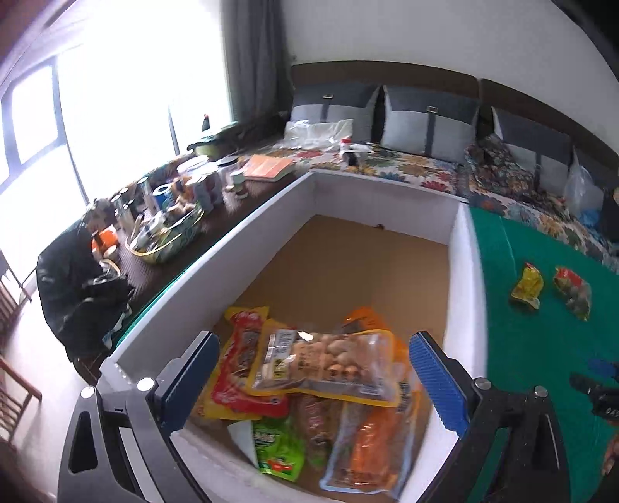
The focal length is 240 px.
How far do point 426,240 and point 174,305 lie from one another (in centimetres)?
42.0

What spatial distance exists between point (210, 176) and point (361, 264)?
56.4 cm

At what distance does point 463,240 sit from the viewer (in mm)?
289

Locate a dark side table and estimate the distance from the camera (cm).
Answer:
(240, 210), 68.1 cm

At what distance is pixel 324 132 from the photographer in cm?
120.3

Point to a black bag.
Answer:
(77, 286)

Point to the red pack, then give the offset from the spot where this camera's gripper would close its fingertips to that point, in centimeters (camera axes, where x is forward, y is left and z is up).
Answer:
[240, 371], offset (8.2, 7.1, -6.9)

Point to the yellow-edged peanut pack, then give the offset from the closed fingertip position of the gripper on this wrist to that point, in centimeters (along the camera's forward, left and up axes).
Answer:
[329, 360], offset (8.3, -1.6, -5.4)

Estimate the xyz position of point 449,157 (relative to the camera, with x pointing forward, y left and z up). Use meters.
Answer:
(1.027, -0.729, 0.584)

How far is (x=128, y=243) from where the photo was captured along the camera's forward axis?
1.621ft

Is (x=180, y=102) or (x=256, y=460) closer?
(x=256, y=460)

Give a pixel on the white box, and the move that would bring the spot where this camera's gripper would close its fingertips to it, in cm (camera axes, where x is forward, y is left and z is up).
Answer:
[464,271], offset (12.2, -18.7, 2.9)

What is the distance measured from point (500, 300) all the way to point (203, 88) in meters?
2.13

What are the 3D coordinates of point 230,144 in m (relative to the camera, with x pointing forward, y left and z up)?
(1.288, 0.515, 0.759)

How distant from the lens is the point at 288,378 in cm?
20.5

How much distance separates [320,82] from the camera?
1.25m

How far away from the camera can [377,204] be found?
425mm

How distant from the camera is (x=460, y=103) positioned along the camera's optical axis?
90.2 centimetres

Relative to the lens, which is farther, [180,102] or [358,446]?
[180,102]

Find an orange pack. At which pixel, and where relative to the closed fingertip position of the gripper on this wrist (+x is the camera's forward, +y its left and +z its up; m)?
(368, 449), offset (0.039, -0.051, -0.134)

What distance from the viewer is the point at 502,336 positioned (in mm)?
256

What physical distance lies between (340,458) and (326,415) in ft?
0.15

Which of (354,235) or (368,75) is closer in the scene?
(354,235)
